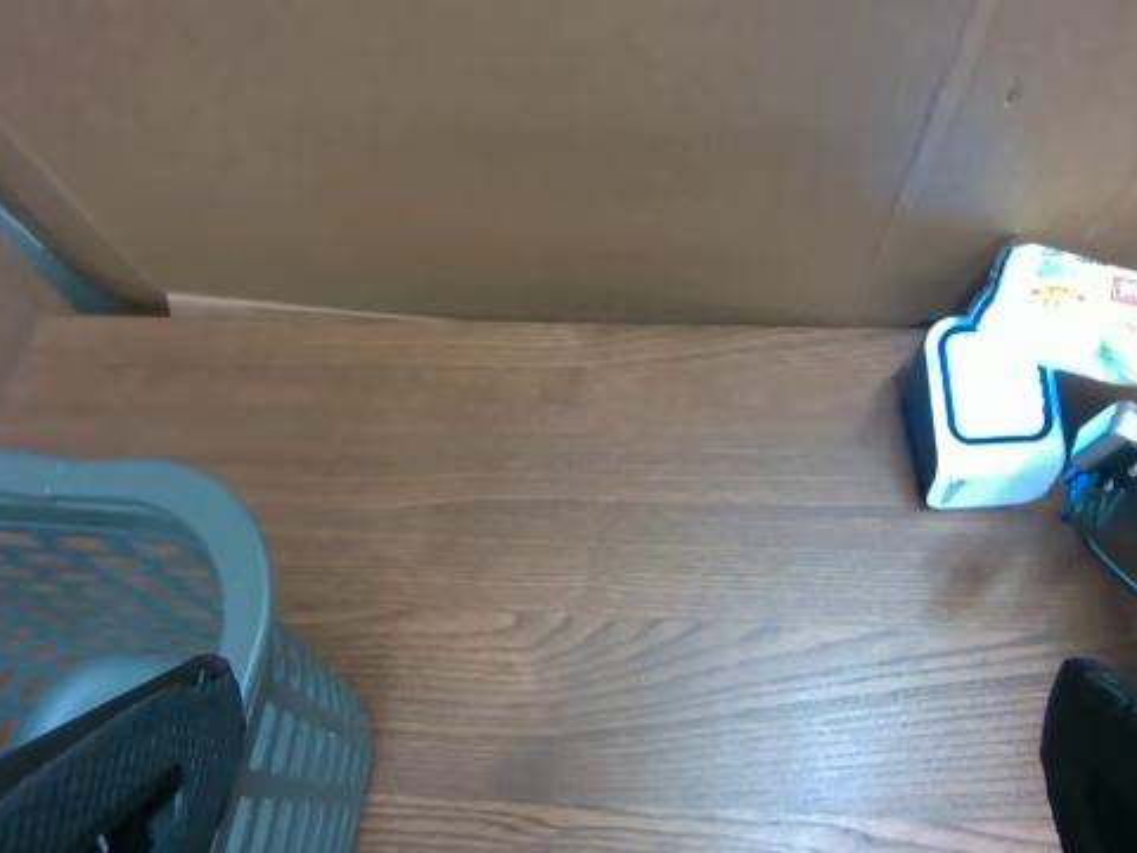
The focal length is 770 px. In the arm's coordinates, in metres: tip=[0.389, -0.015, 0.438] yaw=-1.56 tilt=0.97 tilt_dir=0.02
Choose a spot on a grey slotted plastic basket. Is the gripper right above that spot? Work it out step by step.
Grey slotted plastic basket: pixel (65, 572)
Going straight down, the gripper lands at: (632, 826)
Error right in the picture: about -0.279 m
Error up in the picture: about 0.103 m
Picture right, in the arm's axes = (cos(yaw), sin(yaw)) = (cos(-1.56), sin(-1.56)) = (0.011, -1.000)
Picture up, in the arm's axes = (-sin(yaw), cos(yaw)) = (1.000, 0.011)
Move = error right * picture right + error up * picture up = -0.279 * (0.011, -1.000) + 0.103 * (1.000, 0.011) = (0.100, 0.280) m
Target = tip + move = (0.389, -0.015) + (0.100, 0.280) = (0.489, 0.265) m
Distance to move = sqrt(0.100^2 + 0.280^2) = 0.297 m
Lined up (within 0.02 m)? 0.297 >= 0.02, so no
